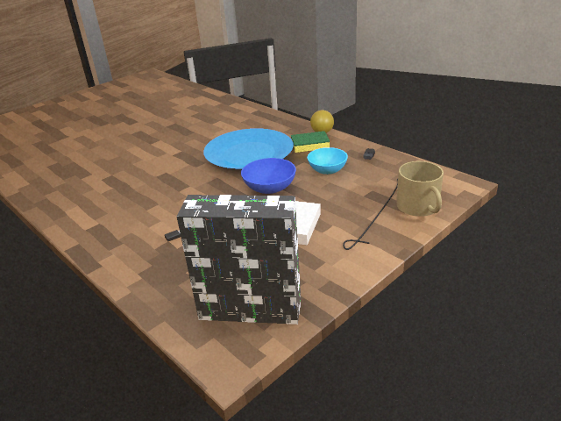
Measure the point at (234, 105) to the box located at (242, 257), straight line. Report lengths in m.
The estimated distance from the box located at (242, 257) to the point at (234, 105) is 1.00 m.
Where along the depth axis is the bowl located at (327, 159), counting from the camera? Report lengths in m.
In camera coordinates, the bowl located at (327, 159) has a depth of 1.29 m.
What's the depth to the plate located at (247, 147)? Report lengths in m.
Seen from the camera, the plate located at (247, 147) lies at a depth of 1.40 m.
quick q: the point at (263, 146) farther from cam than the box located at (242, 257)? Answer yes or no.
yes
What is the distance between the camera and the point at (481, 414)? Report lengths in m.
The point at (481, 414) lies at roughly 1.61 m from the camera.
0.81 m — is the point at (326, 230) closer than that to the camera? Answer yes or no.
no
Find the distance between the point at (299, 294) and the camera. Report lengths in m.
The distance from the camera to the point at (299, 294) comes out to 0.86 m.
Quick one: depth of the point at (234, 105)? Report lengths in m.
From where the picture was taken, the point at (234, 105) is about 1.68 m away.
